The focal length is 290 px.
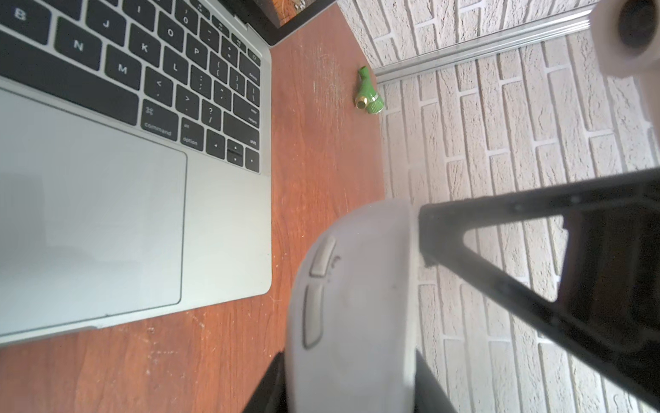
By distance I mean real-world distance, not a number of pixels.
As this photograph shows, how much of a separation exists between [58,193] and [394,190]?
64.5cm

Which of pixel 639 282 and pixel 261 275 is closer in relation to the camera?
pixel 639 282

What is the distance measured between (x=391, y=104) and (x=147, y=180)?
2.231ft

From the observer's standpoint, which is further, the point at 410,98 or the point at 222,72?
the point at 410,98

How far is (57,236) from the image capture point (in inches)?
5.12

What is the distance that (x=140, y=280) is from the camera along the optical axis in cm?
15.8

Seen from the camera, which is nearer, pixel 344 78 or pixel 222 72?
pixel 222 72

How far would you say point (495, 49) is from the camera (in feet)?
2.065

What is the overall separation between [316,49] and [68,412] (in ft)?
1.345

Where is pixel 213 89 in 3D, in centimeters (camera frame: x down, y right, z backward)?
(-8.1, -8.5, -21.5)

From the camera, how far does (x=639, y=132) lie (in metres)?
0.502

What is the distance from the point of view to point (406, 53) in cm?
69.0

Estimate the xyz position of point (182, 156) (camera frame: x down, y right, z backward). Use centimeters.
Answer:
(-3.0, -9.3, -18.7)

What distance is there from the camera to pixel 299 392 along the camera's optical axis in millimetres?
75

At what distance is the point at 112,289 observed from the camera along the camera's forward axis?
0.146 m

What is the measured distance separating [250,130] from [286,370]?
202mm

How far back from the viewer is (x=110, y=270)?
0.481 ft
